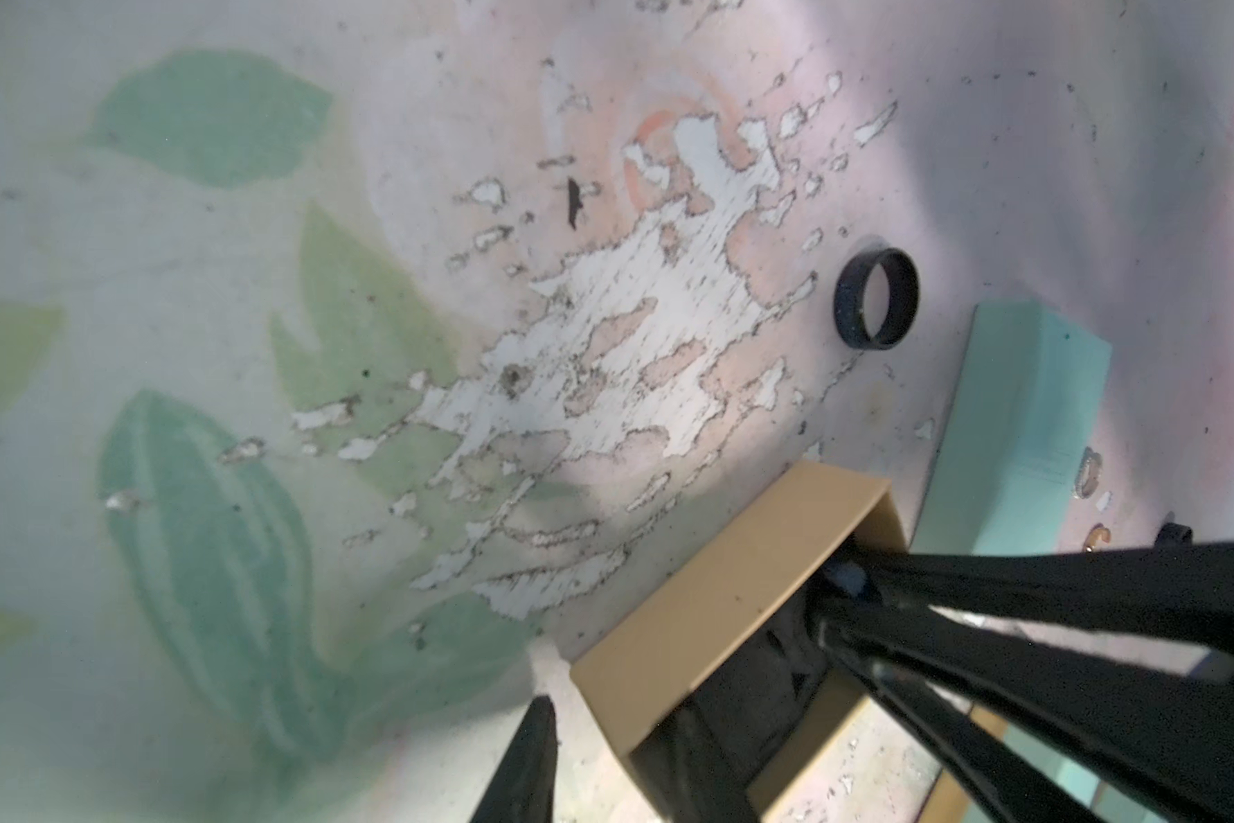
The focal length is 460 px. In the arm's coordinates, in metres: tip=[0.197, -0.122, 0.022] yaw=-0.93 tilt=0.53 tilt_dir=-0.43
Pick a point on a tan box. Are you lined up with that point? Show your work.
Tan box: at (660, 659)
Where the gripper would land: (611, 701)
Offset right in the image ≈ 0.009 m
Offset up in the image ≈ 0.009 m
Image right, in the arm's axes = (cos(yaw), sin(yaw)) = (cos(-0.93), sin(-0.93)) = (0.598, -0.802)
Image up, in the arm's axes = (-sin(yaw), cos(yaw)) = (0.802, 0.598)
Move = offset right × image right + offset up × image up = 0.009 × (0.598, -0.802) + 0.009 × (0.802, 0.598) = (0.013, -0.002) m
New position = tip + move = (0.197, -0.122) + (0.013, -0.002) = (0.210, -0.124) m
Length of the move = √(0.013² + (-0.002)²) = 0.013 m
Lined up (within 0.02 m)? 0.013 < 0.02, so yes
